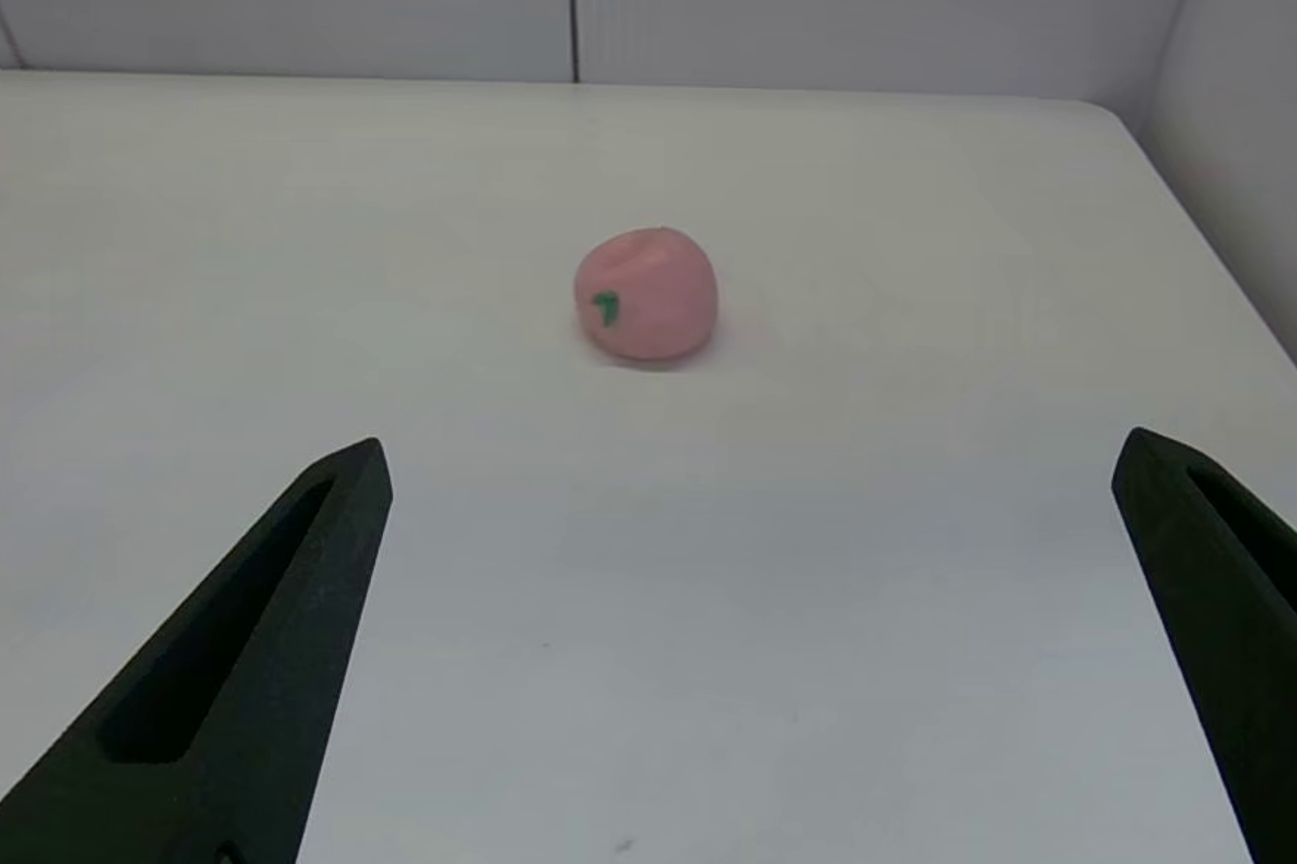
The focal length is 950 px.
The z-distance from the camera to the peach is 408 mm.
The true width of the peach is 63 mm.
